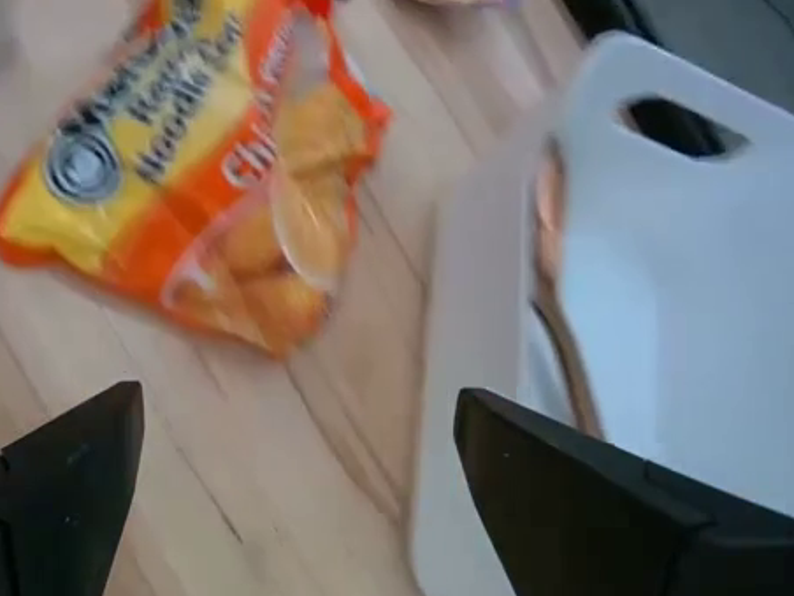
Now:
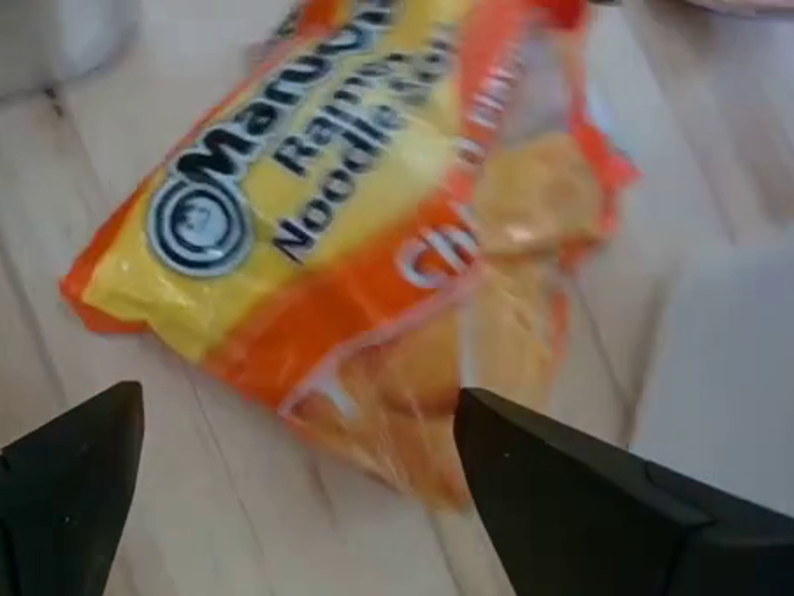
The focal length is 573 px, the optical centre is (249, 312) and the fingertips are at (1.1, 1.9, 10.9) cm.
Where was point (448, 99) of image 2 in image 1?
[242, 64]
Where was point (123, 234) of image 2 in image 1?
[27, 183]
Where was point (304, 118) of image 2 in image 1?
[145, 85]
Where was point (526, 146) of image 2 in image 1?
[306, 96]
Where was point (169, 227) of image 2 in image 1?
[60, 173]
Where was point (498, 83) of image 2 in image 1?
[276, 54]
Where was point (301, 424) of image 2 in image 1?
[180, 311]
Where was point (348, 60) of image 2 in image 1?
[172, 47]
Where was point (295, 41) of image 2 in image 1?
[136, 42]
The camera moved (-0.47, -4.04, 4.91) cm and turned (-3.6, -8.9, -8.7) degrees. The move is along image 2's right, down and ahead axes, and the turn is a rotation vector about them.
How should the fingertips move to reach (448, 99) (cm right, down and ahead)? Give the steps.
Same point in image 1: (242, 64)
Lens distortion: small
Without the rotation = (242, 64) rotated by (3.6, 8.9, 8.7) degrees = (375, 25)
Disparity in y = 25 - 99 = -74 px
Pixels from centre = 25 - 312 = -287 px
Depth = (focal length * move down - pixels from centre * move ahead) / disparity = (573 * (-4.04) - (-287) * 4.91) / (-74) = (-2314.92 - (-1409.17)) / (-74) = -905.75 / (-74) = 12.2 cm
Right of the camera = (x - centre x) * depth / focal length = (448 - 249) * 12.2 / 573 = 4.2 cm
Down from the camera = (y - centre y) * depth / focal length = (99 - 312) * 12.2 / 573 = -4.5 cm
From the fingertips = (right, down, depth) - fingertips = (4.2, -4.5, 12.2) - (1.1, 1.9, 10.9) = (3.1, -6.4, 1.3) cm
Between the fingers? no
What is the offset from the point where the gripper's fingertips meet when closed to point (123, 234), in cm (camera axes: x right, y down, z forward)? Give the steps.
Same point in image 1: (27, 183)
Lens distortion: small
Without the rotation = (27, 183) rotated by (3.6, 8.9, 8.7) degrees = (145, 126)
Disparity in y = 126 - 234 = -108 px
Pixels from centre = 126 - 312 = -186 px
Depth = (focal length * move down - pixels from centre * move ahead) / disparity = (573 * (-4.04) - (-186) * 4.91) / (-108) = (-2314.92 - (-913.26)) / (-108) = -1401.66 / (-108) = 13.0 cm
Right of the camera = (x - centre x) * depth / focal length = (123 - 249) * 13.0 / 573 = -2.9 cm
Down from the camera = (y - centre y) * depth / focal length = (234 - 312) * 13.0 / 573 = -1.8 cm
From the fingertips = (right, down, depth) - fingertips = (-2.9, -1.8, 13.0) - (1.1, 1.9, 10.9) = (-4.0, -3.7, 2.1) cm
Between the fingers? no
